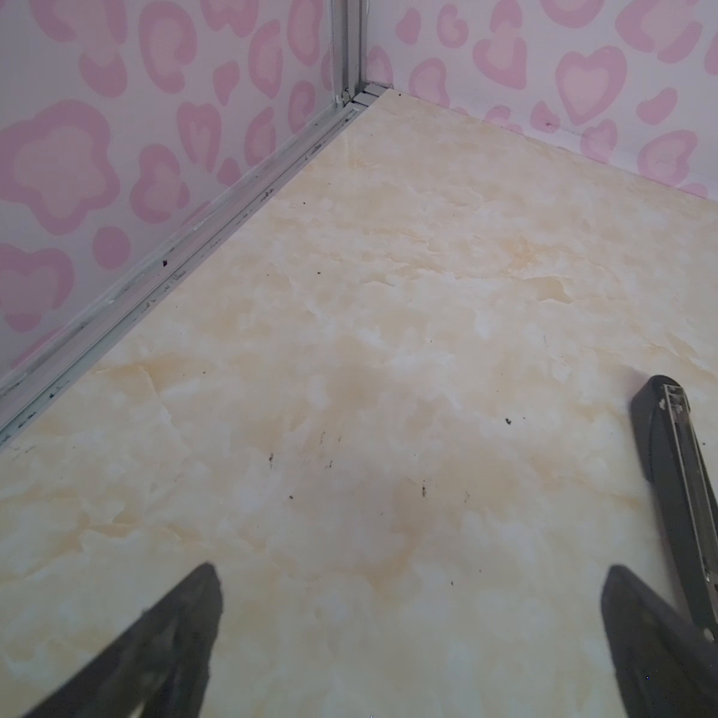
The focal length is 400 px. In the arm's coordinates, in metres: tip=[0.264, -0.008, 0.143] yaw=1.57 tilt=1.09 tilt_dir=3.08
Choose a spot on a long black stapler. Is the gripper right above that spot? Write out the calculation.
Long black stapler: at (688, 485)
Spot straight below the gripper: (370, 632)
Offset right in the image: about 0.183 m
Offset up in the image: about 0.066 m
Image right, in the arm's axes = (cos(yaw), sin(yaw)) = (cos(1.57), sin(1.57)) = (0.001, 1.000)
Image up, in the arm's axes = (-sin(yaw), cos(yaw)) = (-1.000, 0.001)
Move = offset right * image right + offset up * image up = 0.183 * (0.001, 1.000) + 0.066 * (-1.000, 0.001) = (-0.066, 0.183) m
Goal = tip + move = (0.264, -0.008) + (-0.066, 0.183) = (0.198, 0.175) m
Distance to move = sqrt((-0.066)^2 + 0.183^2) = 0.195 m
Lined up (within 0.02 m)? 0.195 >= 0.02, so no
